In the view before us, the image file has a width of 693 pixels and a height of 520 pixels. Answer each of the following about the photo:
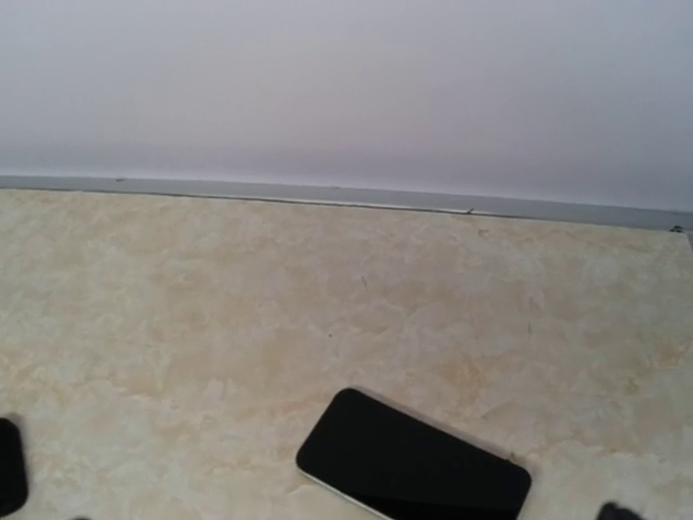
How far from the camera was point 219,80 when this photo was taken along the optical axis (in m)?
0.477

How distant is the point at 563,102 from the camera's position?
0.442m

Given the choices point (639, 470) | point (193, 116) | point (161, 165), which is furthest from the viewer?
point (161, 165)

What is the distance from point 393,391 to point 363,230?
161mm

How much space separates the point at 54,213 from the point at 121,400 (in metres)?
0.249

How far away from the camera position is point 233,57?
0.457 metres

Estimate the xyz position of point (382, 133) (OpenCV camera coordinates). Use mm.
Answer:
(38, -116, 499)

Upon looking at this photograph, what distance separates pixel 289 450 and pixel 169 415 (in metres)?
0.094

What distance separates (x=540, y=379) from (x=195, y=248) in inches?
12.33

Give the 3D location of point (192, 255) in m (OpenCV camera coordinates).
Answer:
(-0.134, -0.005, 0.487)

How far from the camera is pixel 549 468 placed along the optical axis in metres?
0.342

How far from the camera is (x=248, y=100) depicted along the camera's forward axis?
1.608 ft

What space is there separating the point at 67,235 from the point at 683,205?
2.023 feet

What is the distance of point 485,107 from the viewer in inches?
18.09

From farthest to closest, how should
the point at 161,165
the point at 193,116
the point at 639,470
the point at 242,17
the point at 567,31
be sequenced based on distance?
1. the point at 161,165
2. the point at 193,116
3. the point at 242,17
4. the point at 567,31
5. the point at 639,470

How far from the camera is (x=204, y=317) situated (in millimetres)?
441

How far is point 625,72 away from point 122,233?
0.472 m

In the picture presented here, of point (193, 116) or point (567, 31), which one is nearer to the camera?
point (567, 31)

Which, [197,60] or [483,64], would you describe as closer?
[483,64]

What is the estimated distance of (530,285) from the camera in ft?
1.453

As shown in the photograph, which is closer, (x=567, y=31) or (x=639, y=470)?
(x=639, y=470)

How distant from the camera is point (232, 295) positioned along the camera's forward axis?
45.4 centimetres

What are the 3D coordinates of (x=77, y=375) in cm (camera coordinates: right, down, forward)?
(-21.0, 9.1, 41.0)
